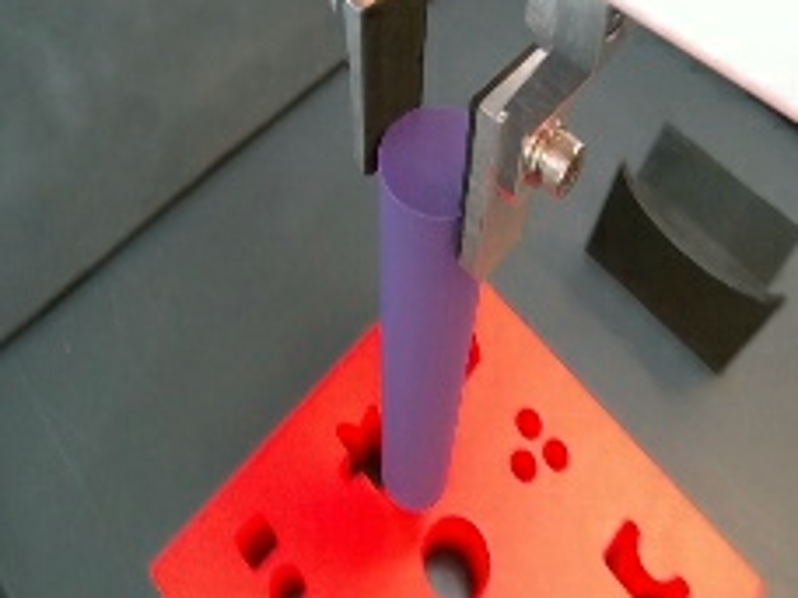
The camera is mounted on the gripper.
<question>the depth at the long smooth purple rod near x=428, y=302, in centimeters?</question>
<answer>Approximately 17.3 cm</answer>
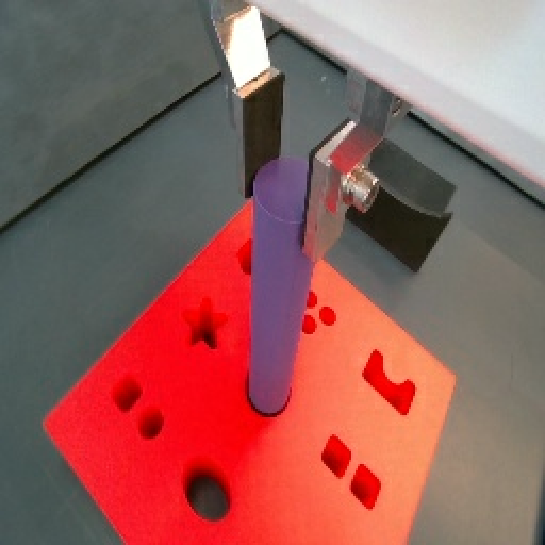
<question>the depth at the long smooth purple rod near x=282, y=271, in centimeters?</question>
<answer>Approximately 15.6 cm</answer>
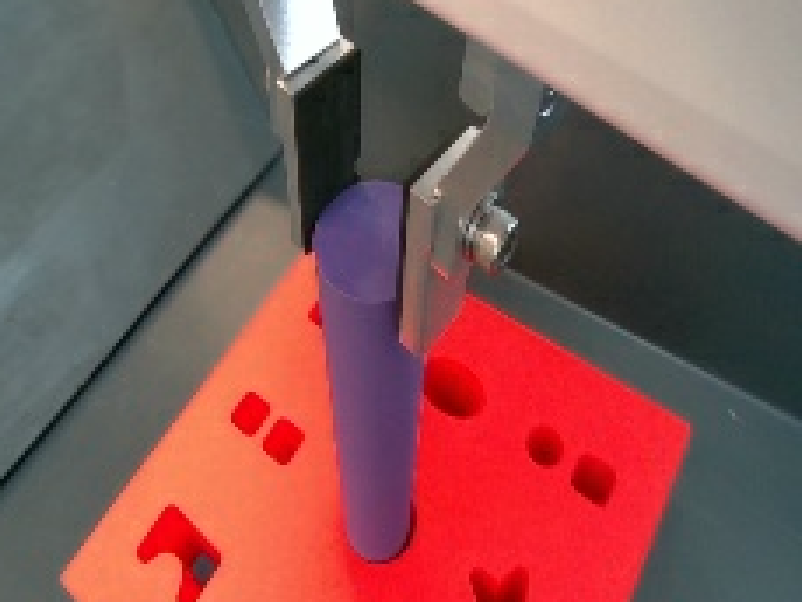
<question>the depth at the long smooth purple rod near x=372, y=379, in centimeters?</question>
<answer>Approximately 16.4 cm</answer>
